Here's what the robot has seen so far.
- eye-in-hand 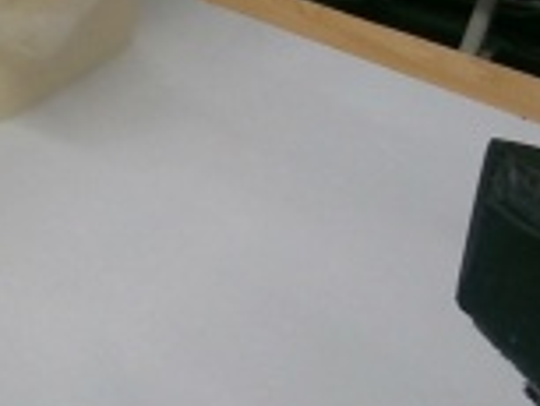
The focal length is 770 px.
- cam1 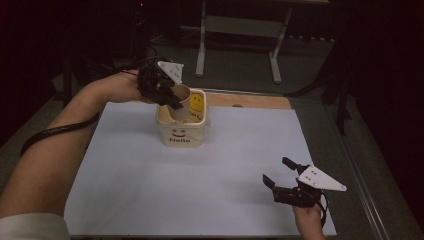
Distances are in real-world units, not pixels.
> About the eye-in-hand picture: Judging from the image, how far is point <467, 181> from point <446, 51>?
18.4 centimetres
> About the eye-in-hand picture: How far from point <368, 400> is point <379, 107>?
20.2 centimetres
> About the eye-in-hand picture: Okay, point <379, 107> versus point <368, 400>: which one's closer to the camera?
Point <368, 400>
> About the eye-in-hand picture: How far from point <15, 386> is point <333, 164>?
20.0 centimetres
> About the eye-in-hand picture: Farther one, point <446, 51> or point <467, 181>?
Point <446, 51>
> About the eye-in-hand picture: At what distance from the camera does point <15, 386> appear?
25.7 centimetres
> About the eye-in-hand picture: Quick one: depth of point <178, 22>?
48.6 centimetres
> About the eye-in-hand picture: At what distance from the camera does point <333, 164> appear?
39.7 centimetres
